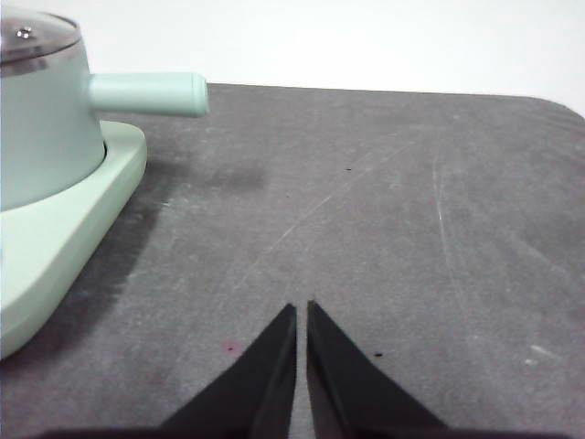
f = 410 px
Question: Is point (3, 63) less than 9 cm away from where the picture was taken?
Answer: Nope.

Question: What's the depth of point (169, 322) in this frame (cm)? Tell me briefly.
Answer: In camera coordinates, point (169, 322) has a depth of 26.4 cm.

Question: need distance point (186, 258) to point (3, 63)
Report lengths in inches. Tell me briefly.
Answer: Taking depth into account, point (186, 258) and point (3, 63) are 6.5 in apart.

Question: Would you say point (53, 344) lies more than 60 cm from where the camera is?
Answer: Nope.

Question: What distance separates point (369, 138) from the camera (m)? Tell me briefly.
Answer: From the viewpoint of this photo, point (369, 138) is 0.524 m away.

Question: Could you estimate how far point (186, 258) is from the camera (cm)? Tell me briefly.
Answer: The camera is separated from point (186, 258) by 31.7 cm.

